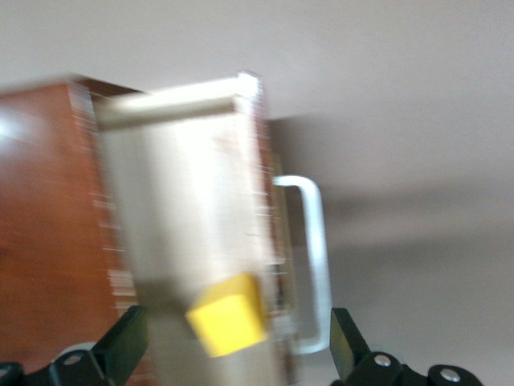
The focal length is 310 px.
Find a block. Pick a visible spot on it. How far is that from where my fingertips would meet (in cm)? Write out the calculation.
Where the fingertips would meet: pixel (239, 314), depth ≈ 16.4 cm
Block: pixel (229, 314), depth ≈ 27.5 cm
Ahead = object depth - fingertip depth = 27.5 - 16.4 = 11.1 cm
Right of the fingertips ≈ -1.6 cm
Down from the fingertips ≈ 4.2 cm
Distance = sqrt(ahead^2 + right^2 + down^2) = sqrt(11.1^2 + (-1.6)^2 + 4.2^2) = 12.0 cm
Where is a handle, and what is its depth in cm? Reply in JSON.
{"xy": [312, 241], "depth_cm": 41.8}
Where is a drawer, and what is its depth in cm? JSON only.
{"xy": [185, 201], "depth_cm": 29.6}
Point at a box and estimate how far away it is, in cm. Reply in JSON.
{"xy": [48, 225], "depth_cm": 23.4}
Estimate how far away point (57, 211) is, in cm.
23.1
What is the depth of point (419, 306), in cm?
41.2
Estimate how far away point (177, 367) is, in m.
0.297
